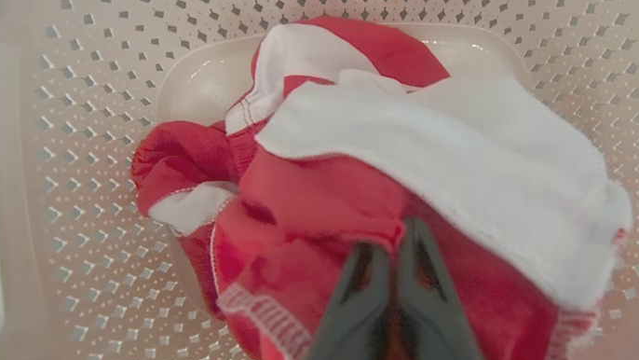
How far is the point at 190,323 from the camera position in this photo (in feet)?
0.790

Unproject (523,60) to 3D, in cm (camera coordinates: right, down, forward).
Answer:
(11.0, -6.5, 22.8)

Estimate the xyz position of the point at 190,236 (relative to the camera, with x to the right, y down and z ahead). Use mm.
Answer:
(-59, 27, 233)

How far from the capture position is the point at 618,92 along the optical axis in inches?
6.81

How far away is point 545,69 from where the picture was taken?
8.45 inches

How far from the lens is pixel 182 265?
0.249 m

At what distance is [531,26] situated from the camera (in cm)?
21.2

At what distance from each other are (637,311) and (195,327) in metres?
0.202

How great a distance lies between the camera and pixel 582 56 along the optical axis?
0.618ft

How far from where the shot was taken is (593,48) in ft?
0.593

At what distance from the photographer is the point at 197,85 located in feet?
0.847

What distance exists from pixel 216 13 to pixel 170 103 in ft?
0.178

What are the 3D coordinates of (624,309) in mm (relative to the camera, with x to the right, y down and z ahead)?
(128, 56, 174)

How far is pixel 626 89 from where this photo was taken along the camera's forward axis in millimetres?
169
